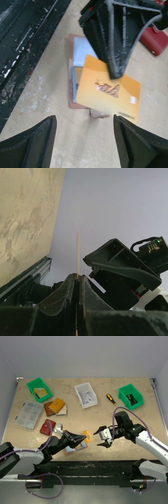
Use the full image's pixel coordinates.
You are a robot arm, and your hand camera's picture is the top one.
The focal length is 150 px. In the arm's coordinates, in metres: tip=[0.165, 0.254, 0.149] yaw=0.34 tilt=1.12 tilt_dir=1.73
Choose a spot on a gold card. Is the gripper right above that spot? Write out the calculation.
Gold card: pixel (109, 89)
Going straight down, the gripper lands at: (57, 131)
Offset right in the image ≈ 0.028 m
Offset up in the image ≈ 0.037 m
Image right, in the arm's axes = (cos(yaw), sin(yaw)) = (cos(0.34), sin(0.34)) = (0.943, 0.333)
Image up, in the arm's axes = (-sin(yaw), cos(yaw)) = (-0.333, 0.943)
Move = offset right · image right + offset up · image up = 0.028 · (0.943, 0.333) + 0.037 · (-0.333, 0.943) = (0.014, 0.044) m
Goal = tip + move = (0.165, 0.254) + (0.014, 0.044) = (0.179, 0.298) m
Length of the move = √(0.014² + 0.044²) = 0.046 m
Lined up (within 0.02 m)? 0.046 ≥ 0.02, so no
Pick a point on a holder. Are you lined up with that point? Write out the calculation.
Holder: pixel (70, 75)
Going straight down, the gripper lands at: (57, 131)
Offset right in the image ≈ 0.020 m
Offset up in the image ≈ 0.111 m
Image right, in the arm's axes = (cos(yaw), sin(yaw)) = (cos(0.34), sin(0.34)) = (0.943, 0.333)
Image up, in the arm's axes = (-sin(yaw), cos(yaw)) = (-0.333, 0.943)
Move = offset right · image right + offset up · image up = 0.020 · (0.943, 0.333) + 0.111 · (-0.333, 0.943) = (-0.018, 0.111) m
Goal = tip + move = (0.165, 0.254) + (-0.018, 0.111) = (0.147, 0.365) m
Length of the move = √((-0.018)² + 0.111²) = 0.112 m
Lined up (within 0.02 m)? 0.112 ≥ 0.02, so no
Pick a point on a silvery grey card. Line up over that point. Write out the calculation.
Silvery grey card: pixel (83, 50)
Going straight down, the gripper lands at: (57, 131)
Offset right in the image ≈ 0.039 m
Offset up in the image ≈ 0.159 m
Image right, in the arm's axes = (cos(yaw), sin(yaw)) = (cos(0.34), sin(0.34)) = (0.943, 0.333)
Image up, in the arm's axes = (-sin(yaw), cos(yaw)) = (-0.333, 0.943)
Move = offset right · image right + offset up · image up = 0.039 · (0.943, 0.333) + 0.159 · (-0.333, 0.943) = (-0.016, 0.163) m
Goal = tip + move = (0.165, 0.254) + (-0.016, 0.163) = (0.149, 0.417) m
Length of the move = √((-0.016)² + 0.163²) = 0.164 m
Lined up before moving (within 0.02 m)? 0.164 ≥ 0.02, so no
